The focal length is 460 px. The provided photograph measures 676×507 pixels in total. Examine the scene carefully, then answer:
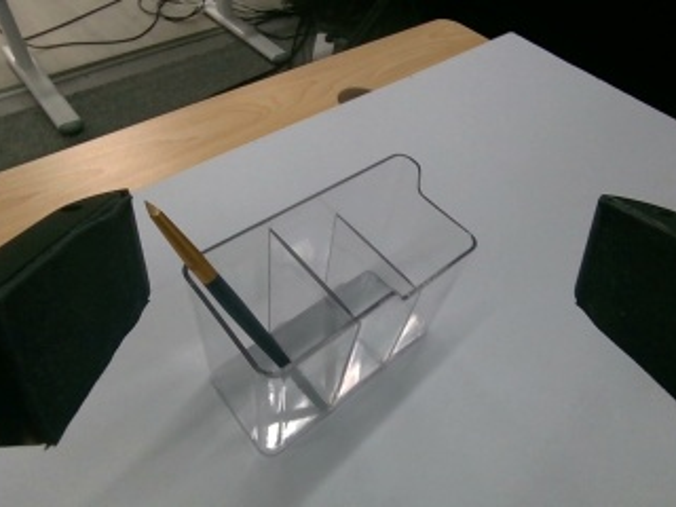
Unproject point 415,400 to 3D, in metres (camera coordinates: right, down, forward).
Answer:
(0.044, 0.083, 0.260)

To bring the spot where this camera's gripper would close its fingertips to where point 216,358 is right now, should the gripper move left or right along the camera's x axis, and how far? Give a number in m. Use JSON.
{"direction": "left", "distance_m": 0.059}

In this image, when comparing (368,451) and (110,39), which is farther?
(110,39)

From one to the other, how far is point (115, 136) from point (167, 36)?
1.608 m

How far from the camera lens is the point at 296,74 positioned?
503mm

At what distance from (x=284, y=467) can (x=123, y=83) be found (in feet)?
5.435

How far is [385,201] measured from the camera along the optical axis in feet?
0.828

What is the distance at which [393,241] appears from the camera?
0.874ft

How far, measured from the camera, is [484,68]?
514 millimetres

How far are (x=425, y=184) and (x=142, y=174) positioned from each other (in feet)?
0.768

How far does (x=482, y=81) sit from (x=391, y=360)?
358 mm

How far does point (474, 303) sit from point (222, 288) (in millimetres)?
188

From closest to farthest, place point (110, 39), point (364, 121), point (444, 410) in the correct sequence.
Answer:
1. point (444, 410)
2. point (364, 121)
3. point (110, 39)

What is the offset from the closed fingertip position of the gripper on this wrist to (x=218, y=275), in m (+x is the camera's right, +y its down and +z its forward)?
(-0.051, 0.013, 0.073)

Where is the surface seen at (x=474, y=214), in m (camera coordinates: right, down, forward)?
(0.108, -0.031, 0.363)

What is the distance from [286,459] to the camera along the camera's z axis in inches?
9.14

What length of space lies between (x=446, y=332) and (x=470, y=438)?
0.065 metres

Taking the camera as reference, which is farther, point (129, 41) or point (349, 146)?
point (129, 41)

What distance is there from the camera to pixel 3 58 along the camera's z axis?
5.047 feet

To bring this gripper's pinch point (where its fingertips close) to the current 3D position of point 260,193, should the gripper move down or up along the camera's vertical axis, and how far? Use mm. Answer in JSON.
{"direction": "up", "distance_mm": 41}

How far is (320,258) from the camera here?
0.813 feet

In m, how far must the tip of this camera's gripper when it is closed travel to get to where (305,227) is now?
0.113

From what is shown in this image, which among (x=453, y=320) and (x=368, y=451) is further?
(x=453, y=320)

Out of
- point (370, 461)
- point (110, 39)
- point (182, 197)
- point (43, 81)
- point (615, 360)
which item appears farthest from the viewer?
point (110, 39)

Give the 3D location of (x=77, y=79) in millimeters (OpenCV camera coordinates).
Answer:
(-885, -591, 1541)

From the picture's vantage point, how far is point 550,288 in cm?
32.4

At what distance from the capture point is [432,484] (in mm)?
233
